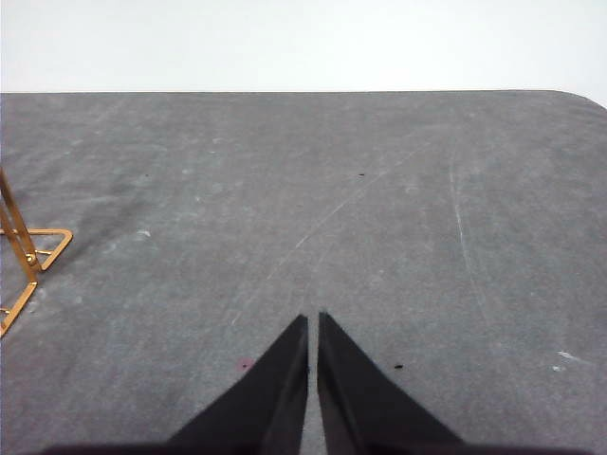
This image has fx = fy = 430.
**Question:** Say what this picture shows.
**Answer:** It shows a mostly empty, scuffed dark grey surface with part of an orange-gold frame at the left and dark gripper fingers at the bottom.

**Question:** Compare the depth of the spot located at x=27, y=248 and the spot at pixel x=264, y=80; which is closer to the camera?
**Answer:** Pretty sure it's the spot located at x=27, y=248.

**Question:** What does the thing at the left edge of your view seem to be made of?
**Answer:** It seems to be made of metal rods or tubing.

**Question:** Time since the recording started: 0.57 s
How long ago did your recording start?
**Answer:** 0.57 seconds ago

**Question:** which is nearer, the spot at pixel x=45, y=273 or the spot at pixel x=109, y=328
**Answer:** The spot at pixel x=109, y=328 is the nearer one.

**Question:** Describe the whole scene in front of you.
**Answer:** I see a wide, dark grey surface with scuffs, pale streaks and a few small spots, and a plain pale background beyond its far edge. Part of an orange-gold frame-like object shows at the left edge. The dark tips of what look like my gripper's fingers come in at the bottom centre.

